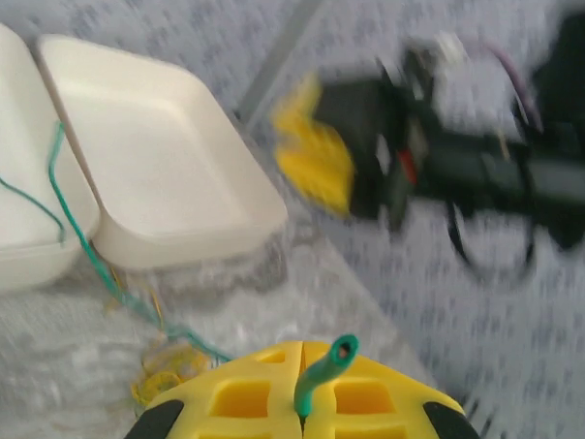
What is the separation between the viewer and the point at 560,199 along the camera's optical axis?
8.15 inches

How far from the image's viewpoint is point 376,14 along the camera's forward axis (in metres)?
0.67

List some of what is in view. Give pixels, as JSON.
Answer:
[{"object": "green cable", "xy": [326, 370]}]

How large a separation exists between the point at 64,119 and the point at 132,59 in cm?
22.8

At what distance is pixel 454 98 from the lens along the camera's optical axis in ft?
1.99

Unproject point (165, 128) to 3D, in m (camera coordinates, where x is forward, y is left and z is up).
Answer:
(0.646, 0.216, 0.154)

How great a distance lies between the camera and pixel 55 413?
0.31m

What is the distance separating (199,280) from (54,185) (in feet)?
0.64

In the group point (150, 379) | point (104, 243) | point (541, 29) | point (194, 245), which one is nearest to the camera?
point (150, 379)

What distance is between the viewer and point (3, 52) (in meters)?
0.48

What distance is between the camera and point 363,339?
57.5cm

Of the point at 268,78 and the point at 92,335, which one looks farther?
the point at 268,78

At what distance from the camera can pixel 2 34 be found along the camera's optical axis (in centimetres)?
46.9

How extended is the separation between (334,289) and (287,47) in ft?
1.66

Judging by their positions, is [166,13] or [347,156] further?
[166,13]

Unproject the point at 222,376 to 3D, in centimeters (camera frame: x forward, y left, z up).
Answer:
(7.3, 1.3, -3.0)

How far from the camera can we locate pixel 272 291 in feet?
1.76

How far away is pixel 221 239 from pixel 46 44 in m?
0.35
